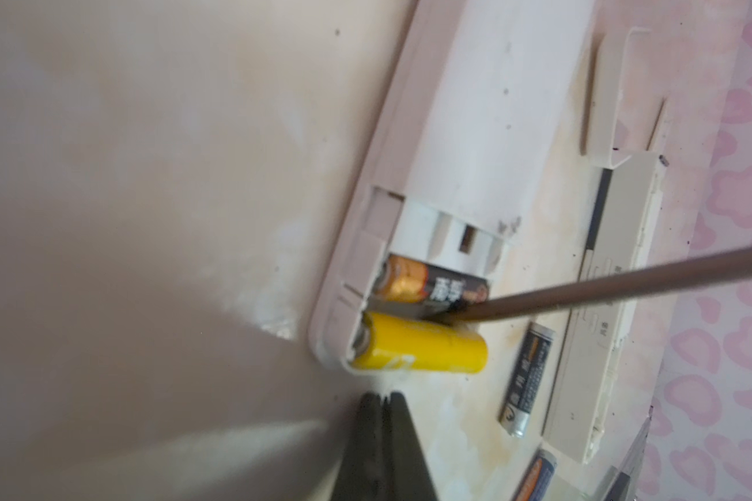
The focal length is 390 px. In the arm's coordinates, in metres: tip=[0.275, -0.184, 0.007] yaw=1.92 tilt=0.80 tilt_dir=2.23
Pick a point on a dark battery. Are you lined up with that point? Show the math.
Dark battery: pixel (411, 282)
Where the gripper would land if it went straight down: (366, 409)
Error right in the picture ~ 0.001 m
Error up in the picture ~ 0.037 m
Picture right, in the arm's axes = (cos(yaw), sin(yaw)) = (cos(1.92), sin(1.92)) = (-0.342, 0.940)
Picture up, in the arm's axes = (-sin(yaw), cos(yaw)) = (-0.940, -0.342)
Move = error right * picture right + error up * picture up = 0.001 * (-0.342, 0.940) + 0.037 * (-0.940, -0.342) = (-0.035, -0.012) m
Target = tip + move = (0.275, -0.184) + (-0.035, -0.012) = (0.240, -0.196) m
Length of the move = sqrt((-0.035)**2 + (-0.012)**2) = 0.037 m
Lined up (within 0.02 m)? 0.037 >= 0.02, so no
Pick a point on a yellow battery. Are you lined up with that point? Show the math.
Yellow battery: pixel (396, 344)
Where the gripper would land if it went straight down: (366, 409)
Error right in the picture ~ -0.002 m
Error up in the picture ~ 0.024 m
Picture right, in the arm's axes = (cos(yaw), sin(yaw)) = (cos(1.92), sin(1.92)) = (-0.342, 0.940)
Picture up, in the arm's axes = (-sin(yaw), cos(yaw)) = (-0.940, -0.342)
Move = error right * picture right + error up * picture up = -0.002 * (-0.342, 0.940) + 0.024 * (-0.940, -0.342) = (-0.022, -0.010) m
Target = tip + move = (0.275, -0.184) + (-0.022, -0.010) = (0.253, -0.194) m
Length of the move = sqrt((-0.022)**2 + (-0.010)**2) = 0.024 m
Lined up (within 0.02 m)? 0.024 >= 0.02, so no
